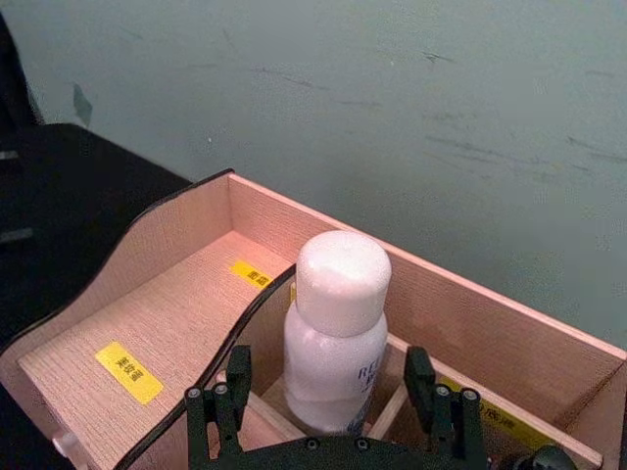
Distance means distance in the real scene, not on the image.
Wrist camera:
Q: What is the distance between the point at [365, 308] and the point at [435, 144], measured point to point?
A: 22.2 centimeters
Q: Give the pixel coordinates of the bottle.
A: [335, 334]
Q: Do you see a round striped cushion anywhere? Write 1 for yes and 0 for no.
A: 0
